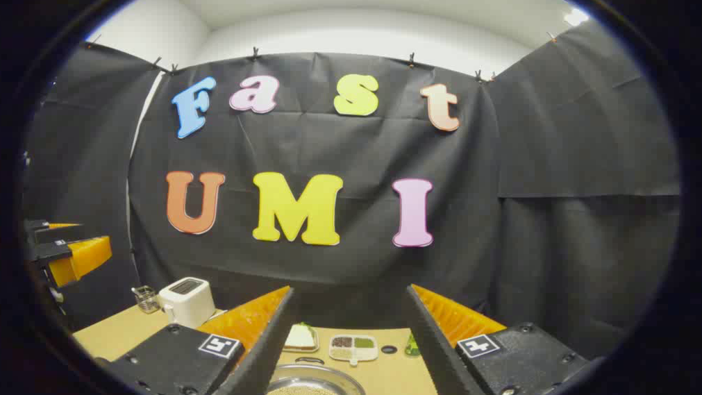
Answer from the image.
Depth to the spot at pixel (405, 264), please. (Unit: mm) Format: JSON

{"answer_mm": 857}

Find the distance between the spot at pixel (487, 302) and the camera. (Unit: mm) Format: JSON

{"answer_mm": 812}

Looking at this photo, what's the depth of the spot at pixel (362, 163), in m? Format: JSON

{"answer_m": 0.899}

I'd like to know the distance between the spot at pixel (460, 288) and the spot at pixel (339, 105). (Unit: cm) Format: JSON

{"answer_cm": 108.3}

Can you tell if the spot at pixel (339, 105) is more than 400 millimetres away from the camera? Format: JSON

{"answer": true}

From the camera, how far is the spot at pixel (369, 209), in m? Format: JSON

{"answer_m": 0.876}

